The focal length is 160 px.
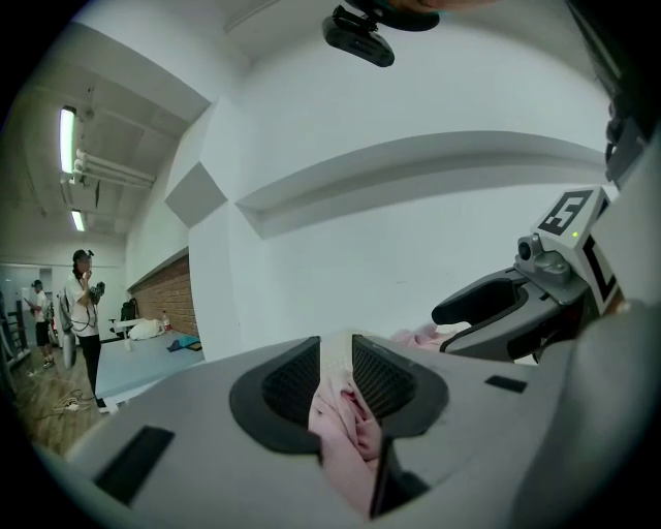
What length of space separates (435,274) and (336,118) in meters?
0.650

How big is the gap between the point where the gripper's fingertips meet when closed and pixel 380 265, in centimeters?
45.5

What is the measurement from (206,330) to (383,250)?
874 mm

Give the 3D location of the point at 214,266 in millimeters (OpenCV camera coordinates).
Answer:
(-501, 15, 572)

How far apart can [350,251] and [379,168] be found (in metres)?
0.334

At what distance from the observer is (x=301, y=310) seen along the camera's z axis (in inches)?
24.92

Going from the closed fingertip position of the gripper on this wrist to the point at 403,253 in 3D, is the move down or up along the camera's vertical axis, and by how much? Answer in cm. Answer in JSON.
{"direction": "up", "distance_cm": 8.4}

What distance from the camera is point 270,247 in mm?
688

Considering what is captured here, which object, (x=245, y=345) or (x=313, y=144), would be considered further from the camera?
(x=245, y=345)

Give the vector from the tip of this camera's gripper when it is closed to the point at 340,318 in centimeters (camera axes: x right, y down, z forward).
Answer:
(2.3, 16.3, 46.8)

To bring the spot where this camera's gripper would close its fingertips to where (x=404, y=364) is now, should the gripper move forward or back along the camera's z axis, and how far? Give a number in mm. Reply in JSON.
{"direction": "back", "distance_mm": 46}

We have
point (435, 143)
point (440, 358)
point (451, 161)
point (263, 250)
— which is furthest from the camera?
point (263, 250)

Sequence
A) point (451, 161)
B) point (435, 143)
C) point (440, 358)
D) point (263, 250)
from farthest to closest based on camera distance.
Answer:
point (263, 250) > point (451, 161) > point (435, 143) > point (440, 358)

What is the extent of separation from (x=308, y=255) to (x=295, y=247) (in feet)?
0.226

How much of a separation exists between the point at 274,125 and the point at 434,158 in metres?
0.676

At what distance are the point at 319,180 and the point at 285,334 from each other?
669 mm

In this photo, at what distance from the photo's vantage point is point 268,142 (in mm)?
535

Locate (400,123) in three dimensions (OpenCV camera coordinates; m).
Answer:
(0.214, -0.439, 0.373)

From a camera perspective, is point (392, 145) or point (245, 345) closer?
point (392, 145)

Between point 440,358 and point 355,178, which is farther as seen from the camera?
point 355,178

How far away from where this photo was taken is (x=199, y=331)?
62.3 centimetres

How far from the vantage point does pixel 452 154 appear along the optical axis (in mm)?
429

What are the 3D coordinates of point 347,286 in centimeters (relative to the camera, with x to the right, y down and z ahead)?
(5.6, 9.0, 57.0)

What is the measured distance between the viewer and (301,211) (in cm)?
63.6

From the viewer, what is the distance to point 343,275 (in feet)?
1.891

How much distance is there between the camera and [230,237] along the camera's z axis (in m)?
0.555

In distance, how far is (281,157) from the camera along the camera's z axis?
0.505 meters
